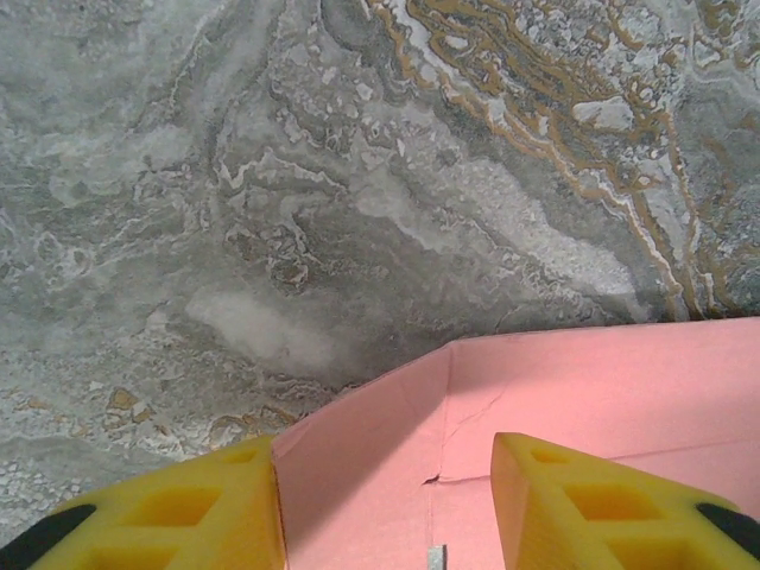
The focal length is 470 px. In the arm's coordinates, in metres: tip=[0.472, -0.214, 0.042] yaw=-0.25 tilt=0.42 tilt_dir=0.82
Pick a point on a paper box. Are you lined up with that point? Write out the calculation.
Paper box: pixel (358, 464)
Spot straight below the gripper: (378, 431)
Gap right in the image ≈ -0.005 m
Gap up in the image ≈ -0.008 m
Image right, in the arm's axes = (cos(yaw), sin(yaw)) = (cos(-0.25), sin(-0.25)) = (0.969, -0.247)
Image up, in the arm's axes = (-sin(yaw), cos(yaw)) = (0.247, 0.969)
Move = gap right · image right + gap up · image up = -0.005 · (0.969, -0.247) + (-0.008) · (0.247, 0.969) = (-0.007, -0.007) m
Target = tip + move = (0.472, -0.214) + (-0.007, -0.007) = (0.465, -0.221) m
Length of the move = √((-0.007)² + (-0.007)²) = 0.010 m
Lined up (within 0.02 m)? 0.010 < 0.02, so yes
